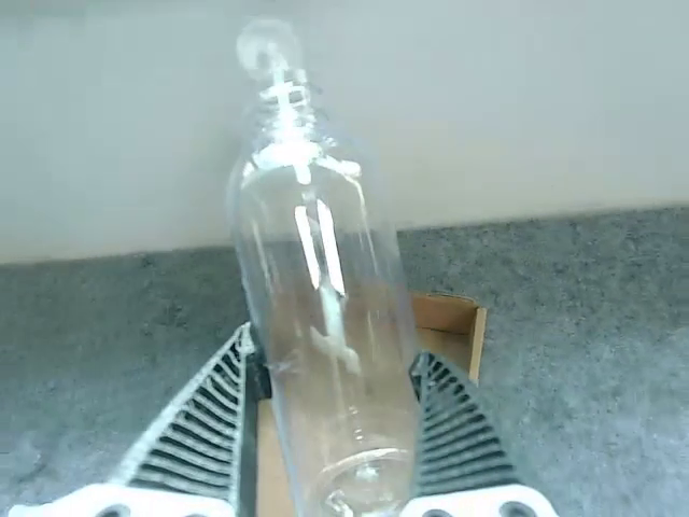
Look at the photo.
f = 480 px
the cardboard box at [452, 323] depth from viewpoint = 34.4 centimeters.
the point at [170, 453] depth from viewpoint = 9.5 centimeters.
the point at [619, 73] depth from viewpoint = 29.0 centimeters.
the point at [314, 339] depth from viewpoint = 13.6 centimeters.
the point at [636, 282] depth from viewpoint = 35.0 centimeters.
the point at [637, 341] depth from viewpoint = 32.6 centimeters.
